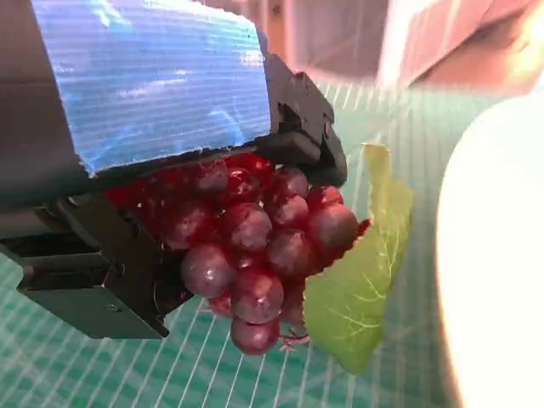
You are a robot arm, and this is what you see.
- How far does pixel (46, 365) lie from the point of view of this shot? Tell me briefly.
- The estimated depth of pixel (46, 365) from the camera is 151 mm.
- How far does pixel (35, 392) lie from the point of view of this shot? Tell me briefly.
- The estimated depth of pixel (35, 392) from the camera is 144 mm.
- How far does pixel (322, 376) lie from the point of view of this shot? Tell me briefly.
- The estimated depth of pixel (322, 376) from the camera is 138 mm.
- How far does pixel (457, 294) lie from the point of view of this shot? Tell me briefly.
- The estimated depth of pixel (457, 294) from the camera is 99 mm.
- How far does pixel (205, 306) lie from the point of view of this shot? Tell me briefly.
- The estimated depth of pixel (205, 306) from the camera is 166 mm.
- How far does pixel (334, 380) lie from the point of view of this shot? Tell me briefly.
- The estimated depth of pixel (334, 380) from the camera is 137 mm.
